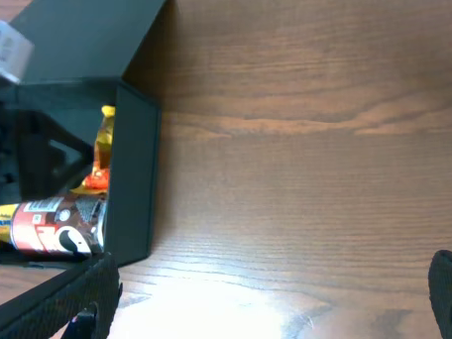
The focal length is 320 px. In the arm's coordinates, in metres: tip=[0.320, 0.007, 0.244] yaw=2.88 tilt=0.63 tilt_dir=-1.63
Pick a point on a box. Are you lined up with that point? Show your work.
Box: pixel (86, 21)
Where the gripper would land if lowered vertically: (304, 235)
Offset right in the image ≈ -0.253 m
Offset up in the image ≈ 0.246 m
Image right, in the arm's axes = (cos(yaw), sin(yaw)) = (cos(2.88), sin(2.88)) = (-0.966, 0.259)
Image up, in the arm's axes = (-sin(yaw), cos(yaw)) = (-0.259, -0.966)
Move = offset right * image right + offset up * image up = -0.253 * (-0.966, 0.259) + 0.246 * (-0.259, -0.966) = (0.181, -0.303) m
New position = tip + move = (0.320, 0.007) + (0.181, -0.303) = (0.501, -0.296) m
Length of the move = sqrt(0.181^2 + (-0.303)^2) = 0.353 m
Lined up (within 0.02 m)? 0.353 >= 0.02, so no
